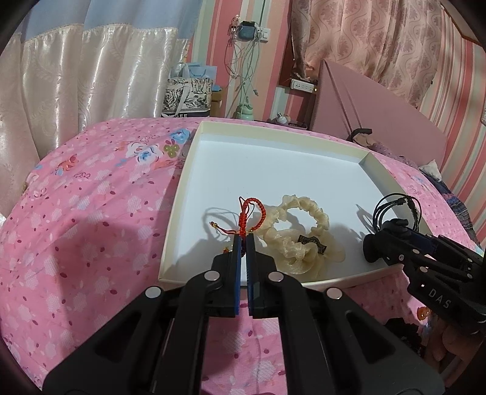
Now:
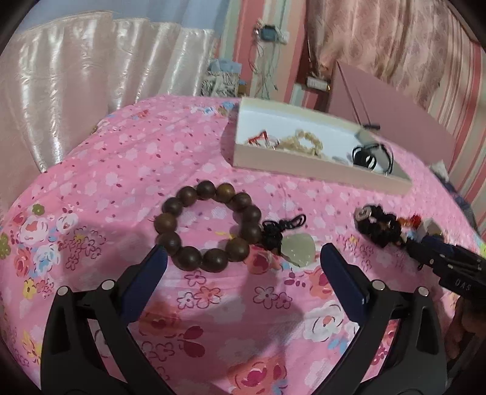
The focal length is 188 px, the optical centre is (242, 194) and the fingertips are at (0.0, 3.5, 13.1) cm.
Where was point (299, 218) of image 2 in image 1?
out of view
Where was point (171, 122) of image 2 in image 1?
[94, 184]
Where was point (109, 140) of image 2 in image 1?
[23, 226]
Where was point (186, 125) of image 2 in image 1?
[110, 192]
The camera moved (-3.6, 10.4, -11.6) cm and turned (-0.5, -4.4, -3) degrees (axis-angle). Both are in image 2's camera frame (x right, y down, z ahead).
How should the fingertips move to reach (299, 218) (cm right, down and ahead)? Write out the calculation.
Match in image 1: out of view, so can't triangulate
Depth by eye ≈ 17.8 cm
Right of the camera ≈ 5.5 cm
Down from the camera ≈ 2.4 cm
From the fingertips = (right, down, depth) − fingertips = (5.5, 2.4, 17.8) − (0.0, 3.5, 13.1) = (5.5, -1.1, 4.7) cm
Between the fingers? no
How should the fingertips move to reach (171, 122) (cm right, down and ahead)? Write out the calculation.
Match in image 1: (94, 184)
Lens distortion: too large to triangulate
Depth by eye ≈ 29.3 cm
Right of the camera ≈ -12.3 cm
Down from the camera ≈ -12.4 cm
From the fingertips = (right, down, depth) − fingertips = (-12.3, -12.4, 29.3) − (0.0, 3.5, 13.1) = (-12.3, -15.9, 16.2) cm
Between the fingers? no
